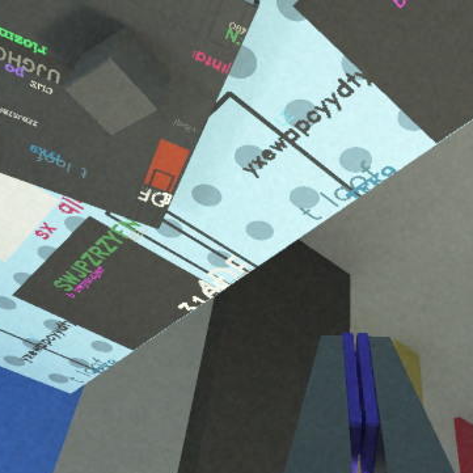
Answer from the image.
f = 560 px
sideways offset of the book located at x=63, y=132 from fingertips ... Left: 15.3 cm
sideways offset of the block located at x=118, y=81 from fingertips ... Left: 9.9 cm
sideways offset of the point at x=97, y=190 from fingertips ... Left: 14.6 cm
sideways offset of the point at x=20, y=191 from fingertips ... Left: 22.0 cm
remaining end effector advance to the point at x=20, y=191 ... 28.5 cm
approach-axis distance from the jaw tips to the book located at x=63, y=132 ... 22.7 cm
